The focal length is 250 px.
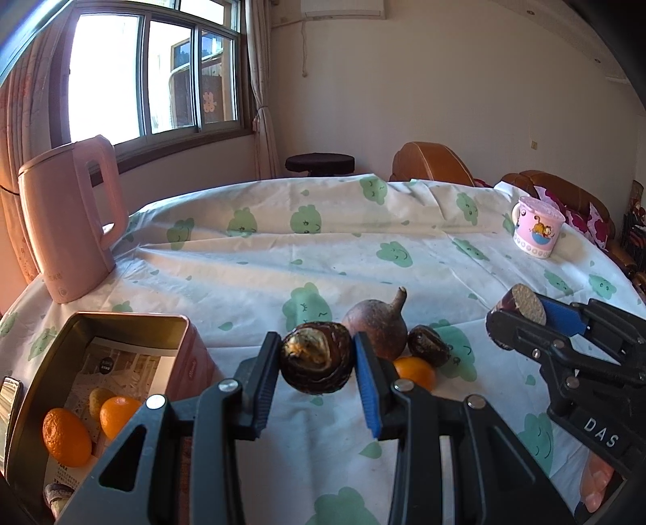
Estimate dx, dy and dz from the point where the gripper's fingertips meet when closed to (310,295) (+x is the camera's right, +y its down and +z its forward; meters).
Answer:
(-0.005, -0.016, 0.105)

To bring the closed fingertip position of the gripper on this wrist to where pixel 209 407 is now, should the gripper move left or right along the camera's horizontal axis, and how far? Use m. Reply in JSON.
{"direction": "left", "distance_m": 0.032}

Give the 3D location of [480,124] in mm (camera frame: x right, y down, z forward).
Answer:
(1616, -1493, 1673)

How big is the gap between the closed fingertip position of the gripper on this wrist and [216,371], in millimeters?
91

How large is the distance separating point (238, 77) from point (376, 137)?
1409 millimetres

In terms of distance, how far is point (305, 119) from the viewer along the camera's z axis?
6.772 feet

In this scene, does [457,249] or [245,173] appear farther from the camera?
[245,173]

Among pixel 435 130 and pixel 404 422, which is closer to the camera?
pixel 404 422

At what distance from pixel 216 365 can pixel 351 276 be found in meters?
0.161

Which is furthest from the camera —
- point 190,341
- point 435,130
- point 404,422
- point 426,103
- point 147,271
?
point 435,130

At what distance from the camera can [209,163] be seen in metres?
1.482

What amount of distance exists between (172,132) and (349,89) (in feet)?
5.349

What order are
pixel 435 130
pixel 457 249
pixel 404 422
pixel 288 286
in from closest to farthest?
pixel 404 422
pixel 288 286
pixel 457 249
pixel 435 130

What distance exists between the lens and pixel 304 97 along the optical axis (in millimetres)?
1934

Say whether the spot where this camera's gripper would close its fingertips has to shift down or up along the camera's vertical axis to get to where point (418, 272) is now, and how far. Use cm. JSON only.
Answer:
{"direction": "up", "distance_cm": 3.9}

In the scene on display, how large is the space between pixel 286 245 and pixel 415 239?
0.603 feet

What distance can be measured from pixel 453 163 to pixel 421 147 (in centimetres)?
21.7

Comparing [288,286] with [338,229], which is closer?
[288,286]

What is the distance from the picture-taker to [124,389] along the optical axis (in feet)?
0.457

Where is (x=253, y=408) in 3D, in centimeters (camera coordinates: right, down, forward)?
(-2.0, 4.2, 6.9)

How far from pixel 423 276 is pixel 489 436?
0.739ft

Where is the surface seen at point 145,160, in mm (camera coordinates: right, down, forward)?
(-882, -600, 944)

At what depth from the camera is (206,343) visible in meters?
0.188

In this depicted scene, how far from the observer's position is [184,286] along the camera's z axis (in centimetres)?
25.0

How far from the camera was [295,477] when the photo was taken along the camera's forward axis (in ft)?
0.345

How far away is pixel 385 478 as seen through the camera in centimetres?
10.2

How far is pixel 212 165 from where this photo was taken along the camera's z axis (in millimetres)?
1518
